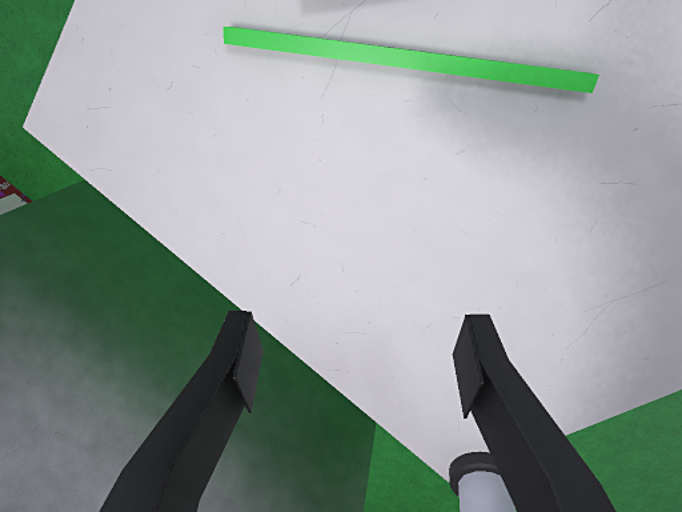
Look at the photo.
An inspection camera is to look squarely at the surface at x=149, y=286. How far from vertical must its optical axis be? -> about 90 deg
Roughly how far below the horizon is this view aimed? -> about 59 deg
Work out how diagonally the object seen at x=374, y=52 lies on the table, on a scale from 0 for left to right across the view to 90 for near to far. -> about 6 deg
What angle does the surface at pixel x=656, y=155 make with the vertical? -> about 90 deg
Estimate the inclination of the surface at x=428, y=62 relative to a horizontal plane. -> about 0 deg
